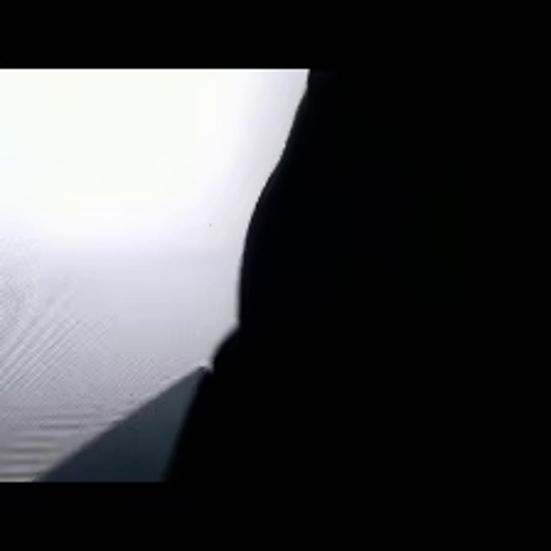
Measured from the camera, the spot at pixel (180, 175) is 0.157m away.
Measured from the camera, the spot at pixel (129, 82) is 0.141m away.
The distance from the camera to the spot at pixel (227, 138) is 0.157m.
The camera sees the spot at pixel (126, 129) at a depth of 0.146m.
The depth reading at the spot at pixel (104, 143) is 0.146m.
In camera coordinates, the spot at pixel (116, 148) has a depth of 0.148m.
